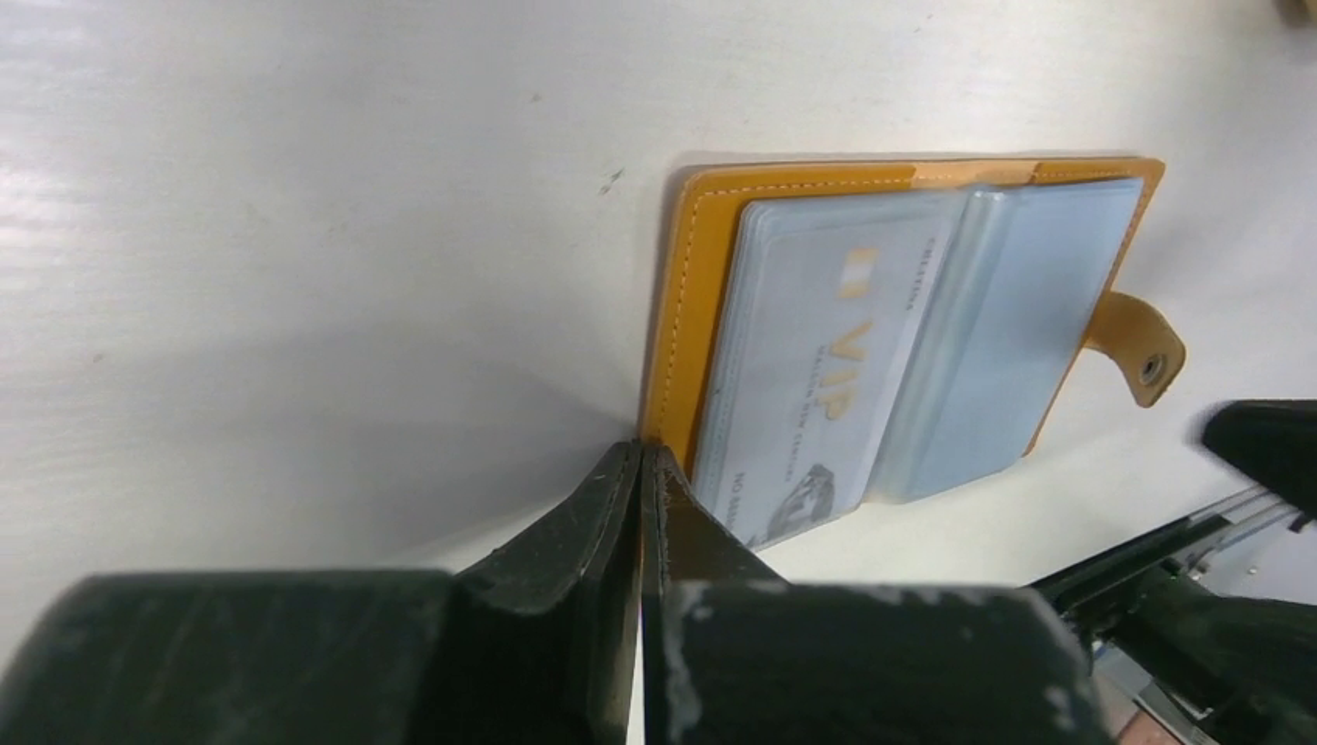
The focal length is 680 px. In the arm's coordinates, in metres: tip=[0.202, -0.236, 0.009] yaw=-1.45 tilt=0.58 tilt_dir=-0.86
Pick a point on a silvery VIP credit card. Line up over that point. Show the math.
Silvery VIP credit card: at (839, 255)
Going straight down, the gripper lands at: (640, 447)
Gap right in the picture ≈ 0.044 m
Gap up in the picture ≈ 0.040 m
Picture right, in the arm's axes = (cos(yaw), sin(yaw)) = (cos(-1.45), sin(-1.45)) = (0.121, -0.993)
Picture up, in the arm's axes = (-sin(yaw), cos(yaw)) = (0.993, 0.121)
Move = gap right × picture right + gap up × picture up = 0.044 × (0.121, -0.993) + 0.040 × (0.993, 0.121) = (0.045, -0.039) m
Target = tip + move = (0.202, -0.236) + (0.045, -0.039) = (0.247, -0.275) m
Distance to move = √(0.045² + (-0.039)²) = 0.060 m
Lined up already (within 0.02 m)? 0.060 ≥ 0.02, so no
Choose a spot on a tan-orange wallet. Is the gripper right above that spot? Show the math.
Tan-orange wallet: at (1131, 334)
Going straight down, the gripper lands at: (640, 447)
Gap right in the picture ≈ 0.155 m
Gap up in the picture ≈ -0.003 m
Picture right, in the arm's axes = (cos(yaw), sin(yaw)) = (cos(-1.45), sin(-1.45)) = (0.121, -0.993)
Picture up, in the arm's axes = (-sin(yaw), cos(yaw)) = (0.993, 0.121)
Move = gap right × picture right + gap up × picture up = 0.155 × (0.121, -0.993) + (-0.003) × (0.993, 0.121) = (0.016, -0.154) m
Target = tip + move = (0.202, -0.236) + (0.016, -0.154) = (0.218, -0.390) m
Distance to move = √(0.016² + (-0.154)²) = 0.155 m
Lined up (within 0.02 m)? 0.155 ≥ 0.02, so no
